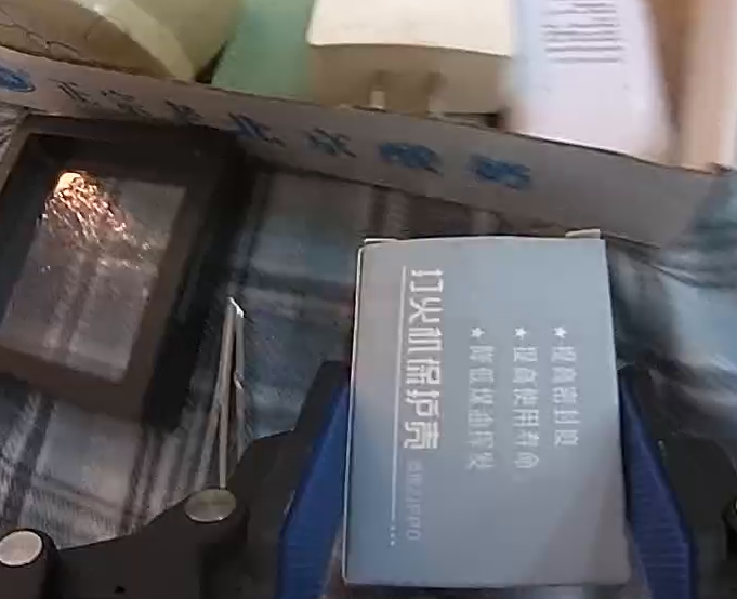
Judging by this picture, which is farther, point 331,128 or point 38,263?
point 38,263

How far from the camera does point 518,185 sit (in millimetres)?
132

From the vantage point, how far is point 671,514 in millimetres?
81

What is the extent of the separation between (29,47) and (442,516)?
0.141 metres

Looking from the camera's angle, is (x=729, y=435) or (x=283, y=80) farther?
(x=283, y=80)

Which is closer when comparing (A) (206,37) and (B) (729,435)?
(B) (729,435)

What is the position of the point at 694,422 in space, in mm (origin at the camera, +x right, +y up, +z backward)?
(65, -27, -123)

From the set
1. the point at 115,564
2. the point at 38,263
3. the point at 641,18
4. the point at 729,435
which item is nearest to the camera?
the point at 115,564

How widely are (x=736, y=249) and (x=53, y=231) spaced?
175 mm

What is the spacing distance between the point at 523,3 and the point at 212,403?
121 mm

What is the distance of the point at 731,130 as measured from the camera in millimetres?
106

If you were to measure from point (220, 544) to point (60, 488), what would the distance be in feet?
0.282

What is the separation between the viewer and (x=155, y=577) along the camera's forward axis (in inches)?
2.85

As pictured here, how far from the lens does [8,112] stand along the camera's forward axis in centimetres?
18.5

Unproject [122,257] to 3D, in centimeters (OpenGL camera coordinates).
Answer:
(-6.4, 0.9, -16.4)

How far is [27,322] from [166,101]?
0.230 feet

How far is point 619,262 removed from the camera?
0.137 meters

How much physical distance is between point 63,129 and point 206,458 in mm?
97

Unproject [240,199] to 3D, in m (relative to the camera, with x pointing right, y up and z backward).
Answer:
(-0.032, 0.024, -0.160)

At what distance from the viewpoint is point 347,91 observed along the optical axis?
14.5cm

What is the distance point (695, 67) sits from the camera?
5.56 inches

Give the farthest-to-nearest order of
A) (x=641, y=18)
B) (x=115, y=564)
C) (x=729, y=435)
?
1. (x=641, y=18)
2. (x=729, y=435)
3. (x=115, y=564)

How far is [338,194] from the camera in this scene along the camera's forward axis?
0.161 m
